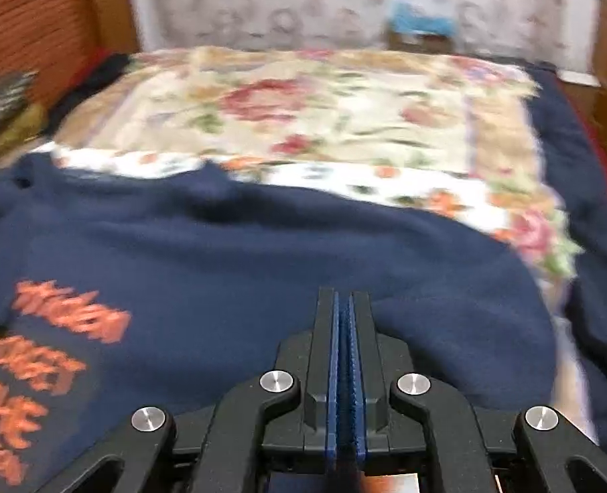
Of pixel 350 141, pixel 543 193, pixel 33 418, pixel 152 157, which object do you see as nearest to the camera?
pixel 33 418

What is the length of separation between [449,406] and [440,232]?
213 mm

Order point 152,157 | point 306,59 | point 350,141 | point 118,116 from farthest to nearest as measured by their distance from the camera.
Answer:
1. point 306,59
2. point 118,116
3. point 350,141
4. point 152,157

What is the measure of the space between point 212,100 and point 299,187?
93.9 cm

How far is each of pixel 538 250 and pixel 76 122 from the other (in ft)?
3.838

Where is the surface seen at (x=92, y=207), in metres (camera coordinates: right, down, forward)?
(-0.190, -0.029, 0.336)

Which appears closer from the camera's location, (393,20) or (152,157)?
(152,157)

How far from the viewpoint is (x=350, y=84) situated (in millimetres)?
1122

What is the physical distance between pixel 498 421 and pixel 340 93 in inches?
44.18

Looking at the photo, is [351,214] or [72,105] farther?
[72,105]

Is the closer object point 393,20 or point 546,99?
point 546,99

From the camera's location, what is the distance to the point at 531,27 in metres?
1.540

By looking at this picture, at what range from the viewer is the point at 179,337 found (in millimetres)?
233

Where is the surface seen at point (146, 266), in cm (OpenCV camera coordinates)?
(-11.1, 1.7, 27.8)

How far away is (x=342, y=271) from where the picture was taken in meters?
0.256

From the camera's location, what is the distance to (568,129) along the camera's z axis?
2.768 feet

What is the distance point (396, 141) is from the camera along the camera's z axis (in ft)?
2.883

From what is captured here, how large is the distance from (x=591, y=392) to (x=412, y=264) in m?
0.386

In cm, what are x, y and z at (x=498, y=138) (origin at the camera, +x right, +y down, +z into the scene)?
(44.5, -24.1, 84.7)

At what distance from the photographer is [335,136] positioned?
91.3 centimetres

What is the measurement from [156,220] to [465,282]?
23.1 centimetres

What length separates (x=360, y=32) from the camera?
6.058 ft

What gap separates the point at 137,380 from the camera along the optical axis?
215mm
